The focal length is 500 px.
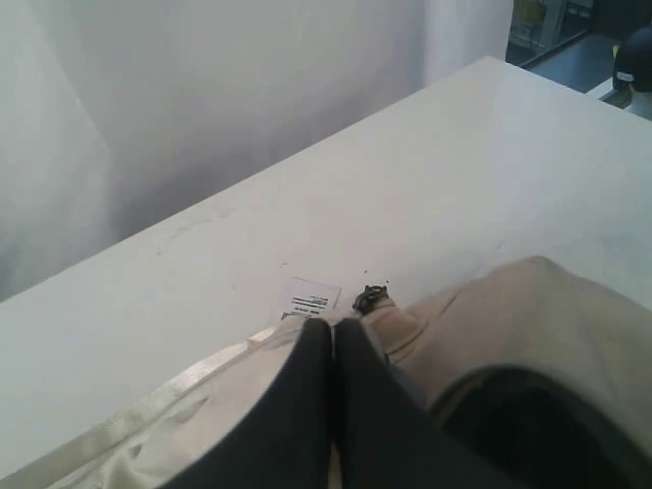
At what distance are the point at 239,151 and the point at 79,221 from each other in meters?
0.193

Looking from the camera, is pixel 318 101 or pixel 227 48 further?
pixel 318 101

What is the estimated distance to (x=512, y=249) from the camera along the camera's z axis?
0.455 meters

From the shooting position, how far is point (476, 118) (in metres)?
0.618

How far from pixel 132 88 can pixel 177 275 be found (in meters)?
0.183

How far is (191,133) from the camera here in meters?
0.550

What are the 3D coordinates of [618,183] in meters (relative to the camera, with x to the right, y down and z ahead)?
(0.293, -0.038, 0.505)

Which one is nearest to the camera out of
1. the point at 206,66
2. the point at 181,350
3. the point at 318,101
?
the point at 181,350

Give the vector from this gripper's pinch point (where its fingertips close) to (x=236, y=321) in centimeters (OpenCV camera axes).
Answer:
(-7.6, 5.2, 30.2)

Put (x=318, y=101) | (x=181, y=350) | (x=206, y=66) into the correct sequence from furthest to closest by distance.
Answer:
(x=318, y=101), (x=206, y=66), (x=181, y=350)

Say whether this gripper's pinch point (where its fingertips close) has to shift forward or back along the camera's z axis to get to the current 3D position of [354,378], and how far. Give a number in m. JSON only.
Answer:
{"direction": "back", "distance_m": 0.031}

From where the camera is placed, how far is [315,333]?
0.106m

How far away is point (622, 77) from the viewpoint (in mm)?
1436

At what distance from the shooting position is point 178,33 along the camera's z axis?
47.7cm

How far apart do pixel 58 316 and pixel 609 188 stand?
1.743 feet

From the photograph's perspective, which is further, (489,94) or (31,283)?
(489,94)

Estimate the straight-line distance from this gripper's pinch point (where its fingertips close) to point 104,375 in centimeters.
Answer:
33.6

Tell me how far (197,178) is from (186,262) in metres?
0.143

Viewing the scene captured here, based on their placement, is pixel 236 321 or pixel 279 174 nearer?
pixel 236 321

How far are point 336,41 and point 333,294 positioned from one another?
13.20 inches

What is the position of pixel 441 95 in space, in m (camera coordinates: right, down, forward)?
(0.155, -0.168, 0.666)

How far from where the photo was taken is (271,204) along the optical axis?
1.750 ft

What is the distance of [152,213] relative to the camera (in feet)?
1.894

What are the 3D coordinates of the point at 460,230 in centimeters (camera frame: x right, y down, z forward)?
(13.0, 0.8, 47.9)

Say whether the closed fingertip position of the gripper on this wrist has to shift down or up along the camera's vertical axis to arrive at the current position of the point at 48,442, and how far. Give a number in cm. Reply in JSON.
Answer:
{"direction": "down", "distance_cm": 12.4}

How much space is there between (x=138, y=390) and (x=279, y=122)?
0.360 metres

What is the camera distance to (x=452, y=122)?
0.615 meters
